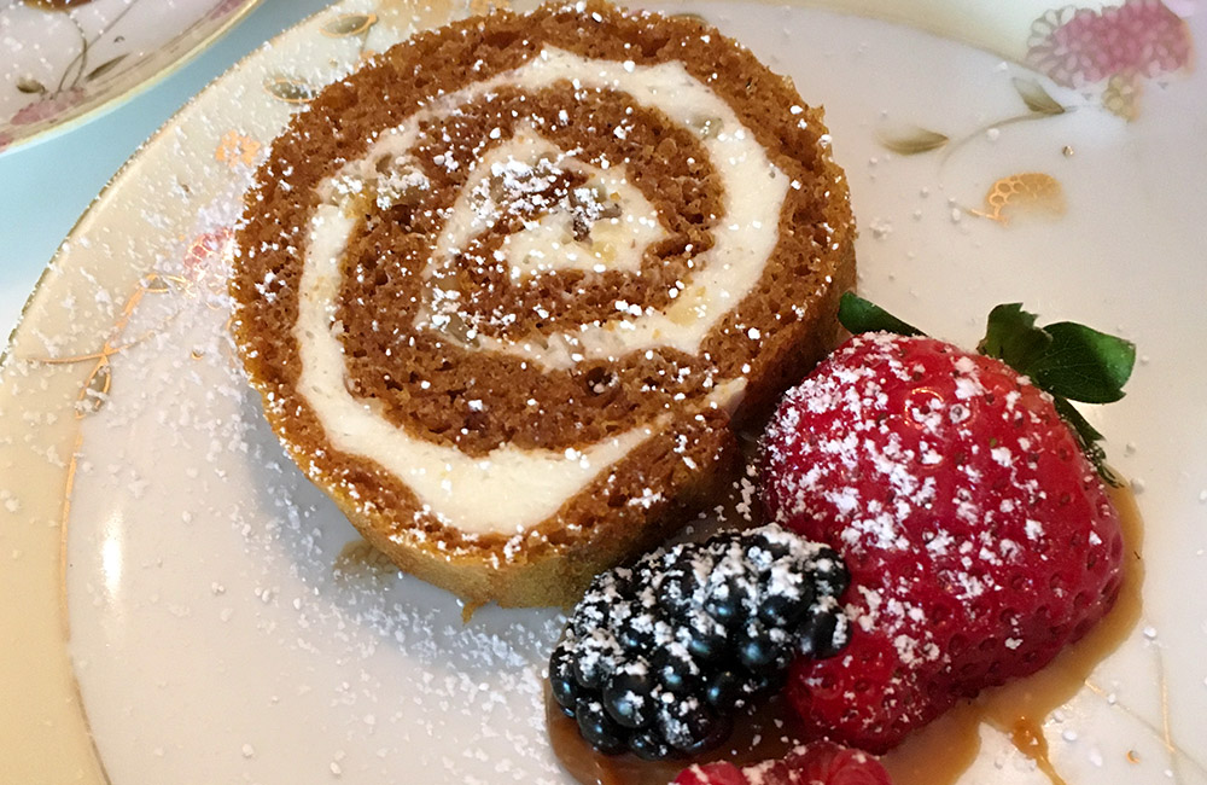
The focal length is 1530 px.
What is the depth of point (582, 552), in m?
0.16
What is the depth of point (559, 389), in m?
0.17
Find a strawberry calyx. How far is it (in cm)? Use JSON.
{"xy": [1036, 360], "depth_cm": 16.0}
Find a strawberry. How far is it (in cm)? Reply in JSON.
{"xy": [940, 523], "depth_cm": 14.9}
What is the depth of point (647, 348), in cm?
17.2
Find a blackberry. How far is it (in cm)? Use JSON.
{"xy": [694, 638], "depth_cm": 14.8}
